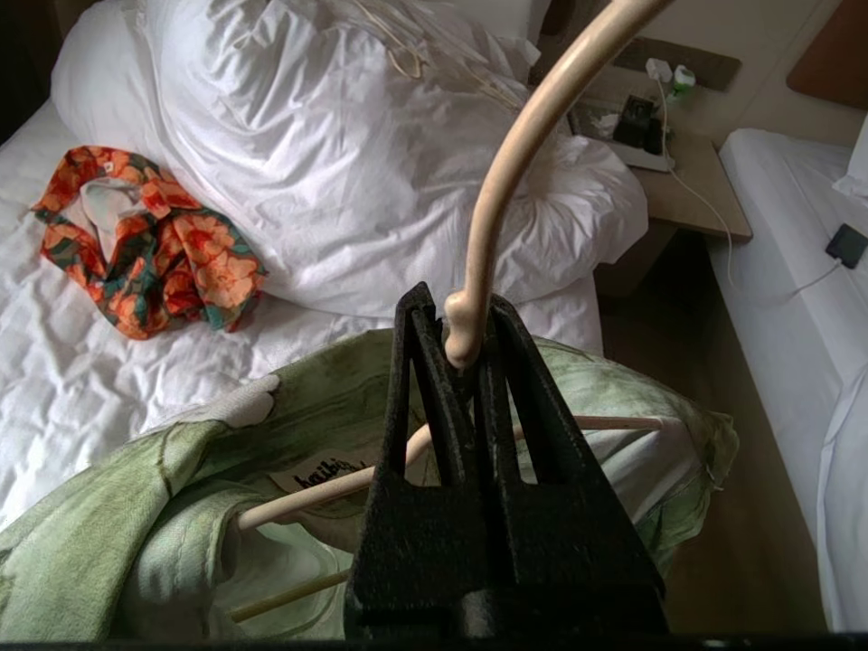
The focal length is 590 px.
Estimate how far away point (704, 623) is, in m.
1.389
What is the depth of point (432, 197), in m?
0.922
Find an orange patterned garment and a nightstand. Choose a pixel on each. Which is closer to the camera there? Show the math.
Orange patterned garment: at (165, 265), depth: about 87.5 cm
Nightstand: at (679, 211), depth: about 150.2 cm
Comparison: 87.5 < 150.2
Answer: orange patterned garment
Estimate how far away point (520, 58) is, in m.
1.294
